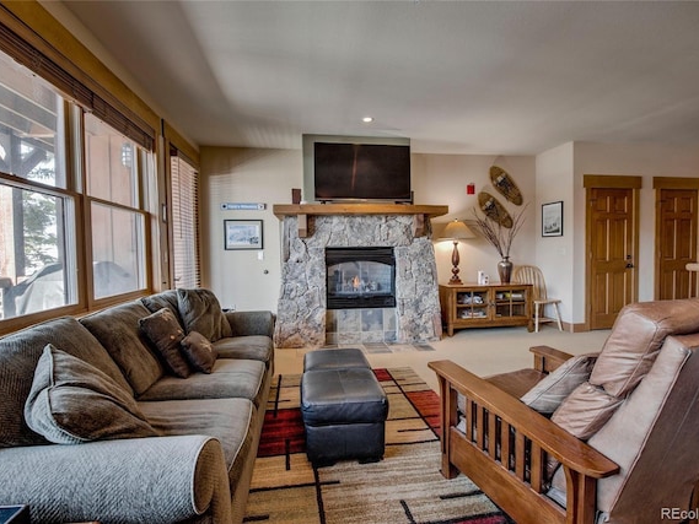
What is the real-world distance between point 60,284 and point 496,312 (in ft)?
15.5

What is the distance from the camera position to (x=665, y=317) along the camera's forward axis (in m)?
1.01

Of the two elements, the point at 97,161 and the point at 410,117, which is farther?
the point at 410,117

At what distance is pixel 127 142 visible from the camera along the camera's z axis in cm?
302

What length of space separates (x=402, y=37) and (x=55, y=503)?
9.30ft

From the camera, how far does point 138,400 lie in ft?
5.71

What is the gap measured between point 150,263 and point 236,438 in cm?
245

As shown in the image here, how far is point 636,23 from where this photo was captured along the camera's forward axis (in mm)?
2274

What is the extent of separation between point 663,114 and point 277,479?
16.5 ft

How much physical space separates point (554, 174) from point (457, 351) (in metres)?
3.06

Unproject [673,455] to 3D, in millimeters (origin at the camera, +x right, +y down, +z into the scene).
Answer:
(992, 594, 1098)

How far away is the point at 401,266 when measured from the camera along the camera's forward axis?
14.9 feet

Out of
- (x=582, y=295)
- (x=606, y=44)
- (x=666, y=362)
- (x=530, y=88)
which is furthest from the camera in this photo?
(x=582, y=295)

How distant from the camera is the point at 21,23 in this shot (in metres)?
1.75

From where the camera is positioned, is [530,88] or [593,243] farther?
[593,243]

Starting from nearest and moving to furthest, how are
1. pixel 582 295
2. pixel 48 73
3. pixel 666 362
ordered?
pixel 666 362
pixel 48 73
pixel 582 295

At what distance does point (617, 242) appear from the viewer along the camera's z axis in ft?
16.3

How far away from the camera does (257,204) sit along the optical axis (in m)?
4.94

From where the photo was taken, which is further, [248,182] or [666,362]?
[248,182]

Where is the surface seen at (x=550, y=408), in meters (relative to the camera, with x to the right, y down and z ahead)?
(0.74, 0.54, 1.32)

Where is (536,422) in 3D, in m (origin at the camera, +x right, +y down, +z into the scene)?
(0.63, 0.55, 1.21)

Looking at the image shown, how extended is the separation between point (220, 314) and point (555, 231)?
4.65 metres

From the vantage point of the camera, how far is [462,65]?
2788mm
